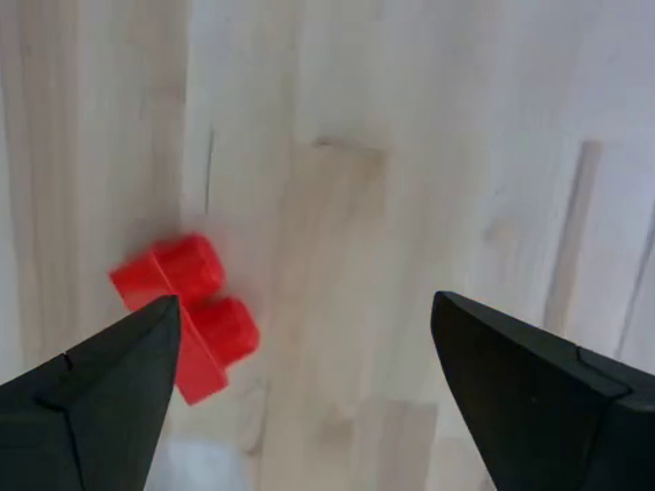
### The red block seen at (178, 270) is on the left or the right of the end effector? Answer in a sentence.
The red block seen at (178, 270) lies to the gripper's left.

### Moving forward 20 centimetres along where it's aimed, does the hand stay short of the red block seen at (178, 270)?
No

